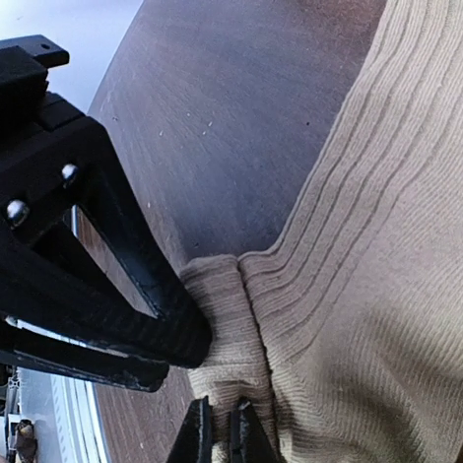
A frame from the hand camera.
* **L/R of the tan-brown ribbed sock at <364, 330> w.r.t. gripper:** right
